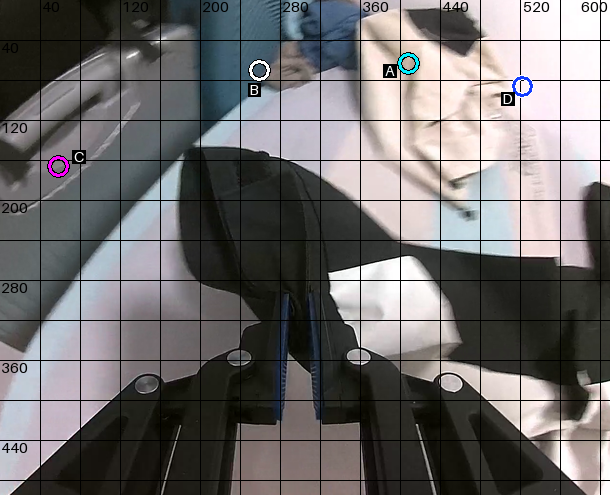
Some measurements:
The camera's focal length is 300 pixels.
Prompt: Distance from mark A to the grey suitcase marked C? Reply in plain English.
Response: I'd say 53.6 cm.

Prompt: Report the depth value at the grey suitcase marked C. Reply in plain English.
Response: I'd say 19.2 cm.

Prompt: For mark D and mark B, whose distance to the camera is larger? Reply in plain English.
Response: Mark D, it's more distant.

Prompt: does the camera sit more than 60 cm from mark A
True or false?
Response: false

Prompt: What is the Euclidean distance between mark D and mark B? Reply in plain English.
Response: 68.6 cm or so.

